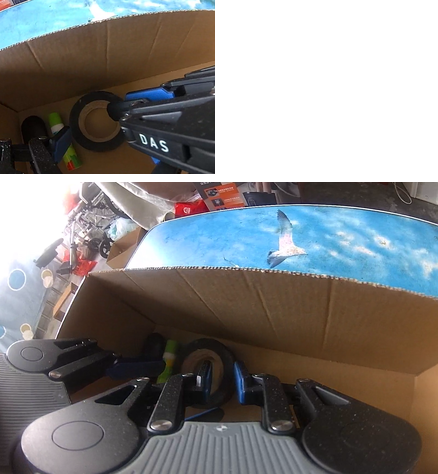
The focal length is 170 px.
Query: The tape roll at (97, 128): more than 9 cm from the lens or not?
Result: yes
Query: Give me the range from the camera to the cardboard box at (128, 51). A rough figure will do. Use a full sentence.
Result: From the look of it, the cardboard box at (128, 51) is 15 cm from the camera.
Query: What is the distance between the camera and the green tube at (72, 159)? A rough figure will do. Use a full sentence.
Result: The green tube at (72, 159) is at a depth of 17 cm.
